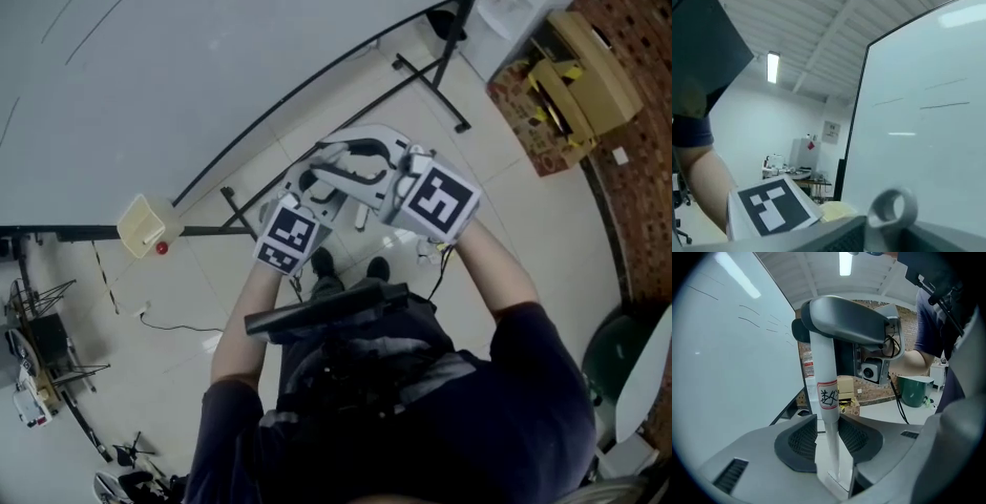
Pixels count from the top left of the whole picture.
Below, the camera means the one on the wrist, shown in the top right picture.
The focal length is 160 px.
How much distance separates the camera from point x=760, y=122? I'd estimate 160.2 in.
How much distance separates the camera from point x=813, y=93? I'd estimate 181.5 in.
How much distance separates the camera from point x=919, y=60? I'd estimate 15.8 in.
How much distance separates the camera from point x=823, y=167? I'd estimate 170.1 in.
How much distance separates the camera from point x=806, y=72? I'd estimate 129.6 in.
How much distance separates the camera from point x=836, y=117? I'd estimate 183.7 in.
